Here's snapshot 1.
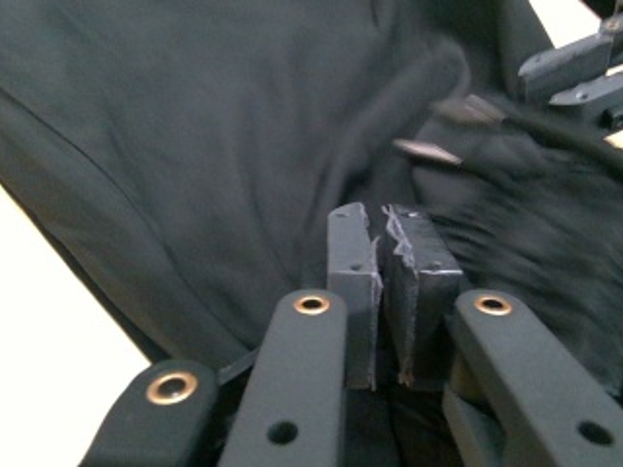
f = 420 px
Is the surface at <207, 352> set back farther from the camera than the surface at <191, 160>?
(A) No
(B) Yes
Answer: (A)
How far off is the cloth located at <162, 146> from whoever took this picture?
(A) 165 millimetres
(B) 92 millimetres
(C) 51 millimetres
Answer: (A)
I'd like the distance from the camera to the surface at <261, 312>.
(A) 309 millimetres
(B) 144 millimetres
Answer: (B)
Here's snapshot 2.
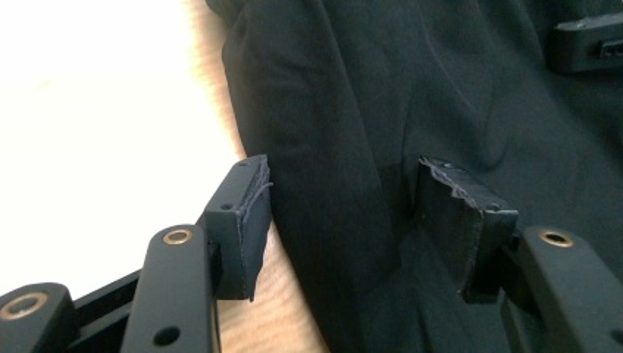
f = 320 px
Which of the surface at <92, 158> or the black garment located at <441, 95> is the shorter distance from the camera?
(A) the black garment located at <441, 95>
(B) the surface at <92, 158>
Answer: (B)
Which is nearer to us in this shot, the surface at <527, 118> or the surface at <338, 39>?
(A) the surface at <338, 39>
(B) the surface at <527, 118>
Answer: (A)
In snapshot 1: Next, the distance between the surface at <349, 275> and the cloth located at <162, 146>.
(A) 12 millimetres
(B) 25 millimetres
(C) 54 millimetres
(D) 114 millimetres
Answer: (D)
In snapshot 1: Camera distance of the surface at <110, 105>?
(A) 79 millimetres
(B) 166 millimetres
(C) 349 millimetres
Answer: (B)
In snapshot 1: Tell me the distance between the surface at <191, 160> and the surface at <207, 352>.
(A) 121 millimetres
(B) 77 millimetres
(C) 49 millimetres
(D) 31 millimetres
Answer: (B)
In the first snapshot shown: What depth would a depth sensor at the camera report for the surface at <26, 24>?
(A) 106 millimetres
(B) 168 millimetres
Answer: (B)
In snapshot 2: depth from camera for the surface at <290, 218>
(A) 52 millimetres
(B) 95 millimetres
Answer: (B)
